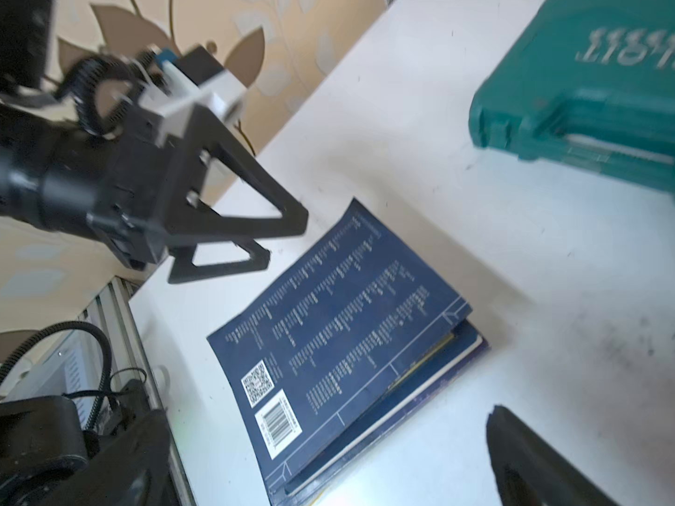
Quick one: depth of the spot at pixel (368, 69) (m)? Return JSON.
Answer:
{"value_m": 0.498}
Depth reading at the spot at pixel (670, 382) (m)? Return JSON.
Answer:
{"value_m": 0.214}
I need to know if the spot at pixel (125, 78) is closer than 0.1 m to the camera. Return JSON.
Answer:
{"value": false}
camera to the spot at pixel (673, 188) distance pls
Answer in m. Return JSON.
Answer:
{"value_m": 0.231}
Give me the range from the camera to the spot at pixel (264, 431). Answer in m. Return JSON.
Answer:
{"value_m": 0.223}
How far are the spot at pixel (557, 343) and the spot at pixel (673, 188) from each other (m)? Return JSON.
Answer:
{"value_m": 0.128}
